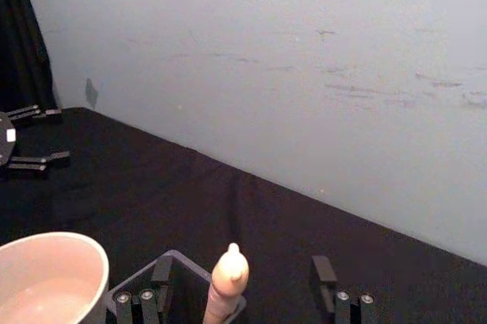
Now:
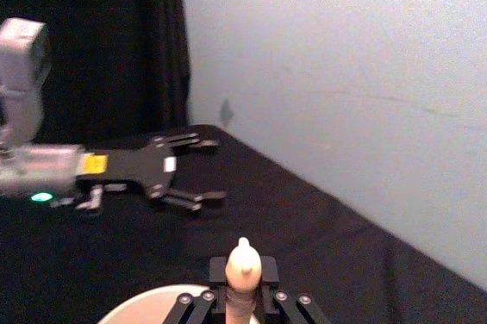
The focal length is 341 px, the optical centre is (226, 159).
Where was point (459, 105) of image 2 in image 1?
[259, 52]
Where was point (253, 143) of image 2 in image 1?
[121, 117]
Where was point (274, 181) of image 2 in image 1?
[140, 146]
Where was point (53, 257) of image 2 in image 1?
out of view
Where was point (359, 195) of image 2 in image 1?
[211, 143]
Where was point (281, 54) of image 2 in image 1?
[126, 27]
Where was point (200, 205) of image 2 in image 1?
[45, 166]
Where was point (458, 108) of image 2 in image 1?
[259, 54]
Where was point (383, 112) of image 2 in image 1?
[212, 67]
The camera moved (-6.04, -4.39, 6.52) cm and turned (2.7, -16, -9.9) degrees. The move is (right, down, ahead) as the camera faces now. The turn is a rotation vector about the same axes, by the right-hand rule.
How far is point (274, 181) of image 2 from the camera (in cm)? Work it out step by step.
Same point in image 1: (140, 146)
Lens distortion: small
Without the rotation = (140, 146) rotated by (-2.7, 16, 9.9) degrees = (239, 156)
Shift in x = 239 − 274 = -35 px
Pixels from centre = 239 − 226 = 13 px
Depth = (focal length × move right − pixels from centre × move ahead) / shift = (341 × (-6.04) − 13 × 6.52) / (-35) = (-2059.64 − 84.76) / (-35) = -2144.4 / (-35) = 61.3 cm
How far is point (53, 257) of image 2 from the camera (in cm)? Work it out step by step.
Same point in image 1: out of view, so can't triangulate
Depth by eye ≈ 41.6 cm
